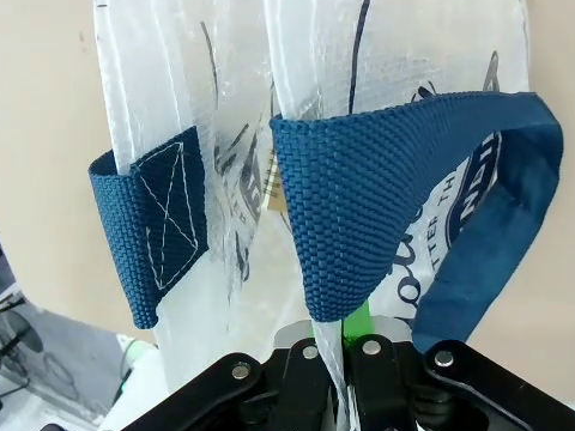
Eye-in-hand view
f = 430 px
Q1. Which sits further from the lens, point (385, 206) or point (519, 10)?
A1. Point (519, 10).

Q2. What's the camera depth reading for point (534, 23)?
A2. 0.261 m.

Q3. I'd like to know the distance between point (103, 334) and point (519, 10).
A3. 2.530 m.

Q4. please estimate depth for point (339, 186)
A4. 0.079 m.

